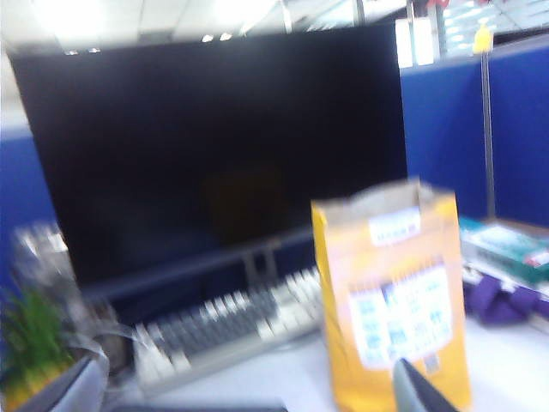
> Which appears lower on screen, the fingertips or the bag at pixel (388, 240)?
the fingertips
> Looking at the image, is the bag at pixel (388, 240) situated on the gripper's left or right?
right
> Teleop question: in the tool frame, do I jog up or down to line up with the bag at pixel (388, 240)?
down
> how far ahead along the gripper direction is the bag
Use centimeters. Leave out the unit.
26.1
